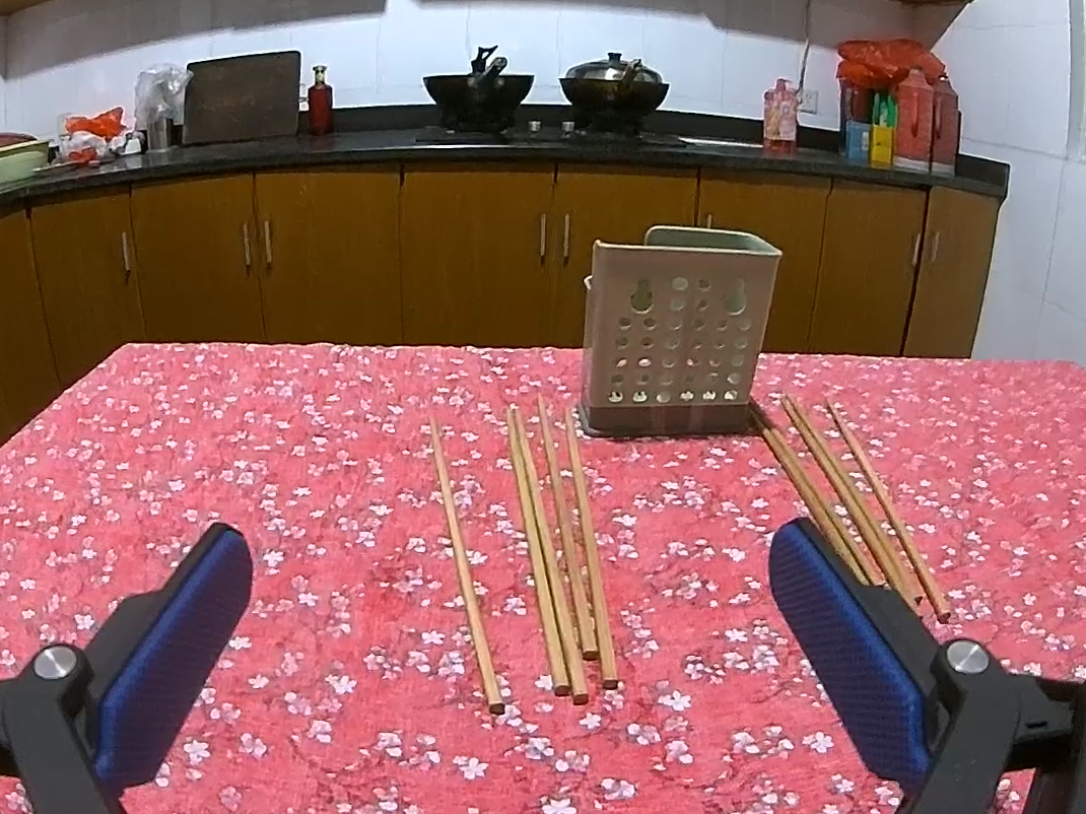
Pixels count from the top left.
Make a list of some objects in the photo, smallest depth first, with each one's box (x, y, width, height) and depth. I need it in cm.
wooden chopstick: [517, 415, 72, 290], 24.1 cm
wooden chopstick: [752, 404, 129, 181], 35.2 cm
beige plastic utensil holder: [581, 226, 199, 210], 42.2 cm
black wok: [423, 48, 111, 85], 158.3 cm
pink plastic bottle: [893, 68, 41, 104], 167.3 cm
pink plastic bottle: [930, 76, 30, 100], 171.7 cm
red plastic bag: [837, 39, 109, 52], 177.6 cm
dark cutting board: [183, 51, 118, 94], 179.7 cm
red sauce bottle: [308, 65, 26, 70], 180.9 cm

